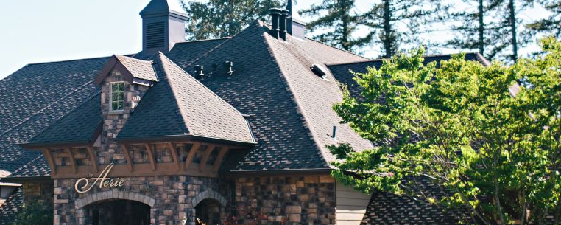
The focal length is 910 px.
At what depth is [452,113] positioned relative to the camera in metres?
19.0

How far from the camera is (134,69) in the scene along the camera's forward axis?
22.9 meters

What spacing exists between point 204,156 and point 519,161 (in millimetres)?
7441

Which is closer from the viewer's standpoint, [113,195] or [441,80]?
[441,80]

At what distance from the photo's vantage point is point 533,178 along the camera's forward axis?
61.6 feet

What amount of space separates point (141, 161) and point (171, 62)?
3.89 metres

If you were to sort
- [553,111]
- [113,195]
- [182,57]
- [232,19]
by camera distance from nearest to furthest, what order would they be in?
1. [553,111]
2. [113,195]
3. [182,57]
4. [232,19]

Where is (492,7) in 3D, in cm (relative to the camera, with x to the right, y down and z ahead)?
(1017, -503, 4590)

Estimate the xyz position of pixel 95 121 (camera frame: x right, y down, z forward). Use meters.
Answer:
(-4.79, 0.22, 23.18)

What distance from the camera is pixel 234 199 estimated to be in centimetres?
2338

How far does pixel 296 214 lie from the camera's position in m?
22.6

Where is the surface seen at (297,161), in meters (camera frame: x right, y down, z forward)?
(0.41, 1.20, 22.48)

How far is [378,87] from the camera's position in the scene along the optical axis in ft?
62.7

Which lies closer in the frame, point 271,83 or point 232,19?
point 271,83

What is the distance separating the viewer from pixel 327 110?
87.4 feet

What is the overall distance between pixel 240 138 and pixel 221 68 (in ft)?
16.3

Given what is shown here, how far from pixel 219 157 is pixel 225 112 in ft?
5.80

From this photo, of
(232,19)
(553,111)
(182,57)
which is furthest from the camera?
(232,19)

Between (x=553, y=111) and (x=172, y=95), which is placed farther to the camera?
(x=172, y=95)

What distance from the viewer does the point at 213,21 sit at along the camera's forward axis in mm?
50015

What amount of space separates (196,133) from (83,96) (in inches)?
420

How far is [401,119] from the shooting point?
62.8 ft

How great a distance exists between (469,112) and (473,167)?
124 cm
